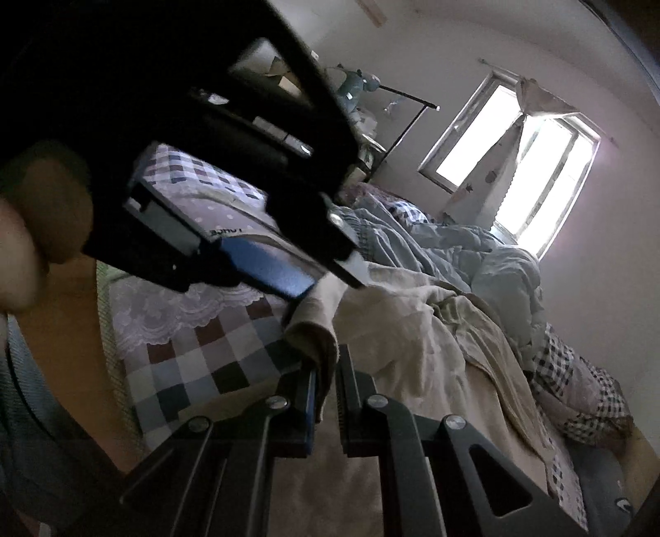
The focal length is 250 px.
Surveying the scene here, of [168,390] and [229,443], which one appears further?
[168,390]

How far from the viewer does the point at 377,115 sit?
150.8 centimetres

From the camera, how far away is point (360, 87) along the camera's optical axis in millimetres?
1311

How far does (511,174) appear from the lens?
3.557 ft

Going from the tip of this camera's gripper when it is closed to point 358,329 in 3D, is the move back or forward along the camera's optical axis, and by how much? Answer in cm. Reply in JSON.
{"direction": "forward", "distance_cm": 6.8}

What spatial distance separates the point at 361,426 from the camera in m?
0.07

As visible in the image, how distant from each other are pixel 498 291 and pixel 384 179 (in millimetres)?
1293

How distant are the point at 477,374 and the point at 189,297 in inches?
15.06

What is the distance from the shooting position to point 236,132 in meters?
0.06

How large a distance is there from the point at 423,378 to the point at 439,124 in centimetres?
182.8

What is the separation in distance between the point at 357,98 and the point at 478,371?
1741 millimetres

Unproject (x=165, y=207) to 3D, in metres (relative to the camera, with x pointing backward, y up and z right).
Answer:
(-0.084, 0.032, -0.065)

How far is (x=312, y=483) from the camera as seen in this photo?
0.12 metres

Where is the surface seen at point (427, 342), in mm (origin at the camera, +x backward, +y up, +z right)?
(-228, -54, 98)

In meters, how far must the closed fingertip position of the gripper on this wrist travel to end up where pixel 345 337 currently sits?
0.06

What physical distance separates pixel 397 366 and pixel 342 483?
0.11 metres

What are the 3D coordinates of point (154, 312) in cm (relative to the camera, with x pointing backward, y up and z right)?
(-18.0, -2.2, -14.5)

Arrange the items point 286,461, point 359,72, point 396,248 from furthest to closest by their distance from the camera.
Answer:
point 359,72
point 396,248
point 286,461

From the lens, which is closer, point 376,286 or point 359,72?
point 376,286

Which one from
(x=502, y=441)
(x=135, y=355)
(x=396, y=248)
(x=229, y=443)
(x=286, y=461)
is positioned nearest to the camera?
(x=229, y=443)

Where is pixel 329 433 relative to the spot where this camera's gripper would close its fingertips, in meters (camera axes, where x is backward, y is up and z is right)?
(-0.021, -0.062, 0.001)

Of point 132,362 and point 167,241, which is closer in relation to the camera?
point 167,241

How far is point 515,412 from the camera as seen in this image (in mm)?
299

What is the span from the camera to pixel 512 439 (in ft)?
0.80

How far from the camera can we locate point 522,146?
41.26 inches

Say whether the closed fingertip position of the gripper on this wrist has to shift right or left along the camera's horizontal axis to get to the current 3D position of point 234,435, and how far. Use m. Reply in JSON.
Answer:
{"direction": "left", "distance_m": 0.029}
